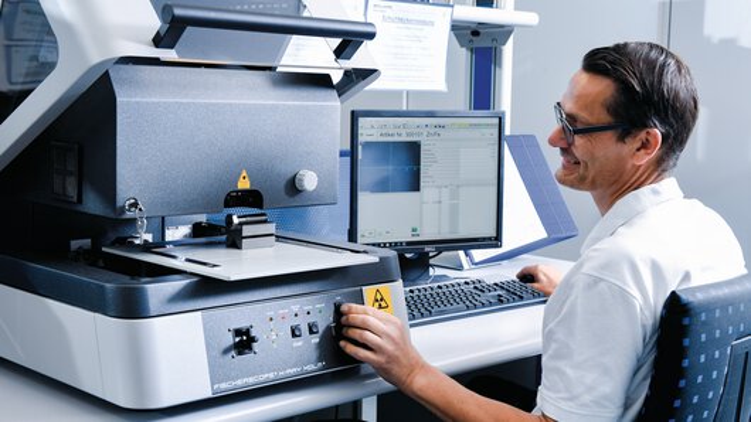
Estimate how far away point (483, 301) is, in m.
1.755
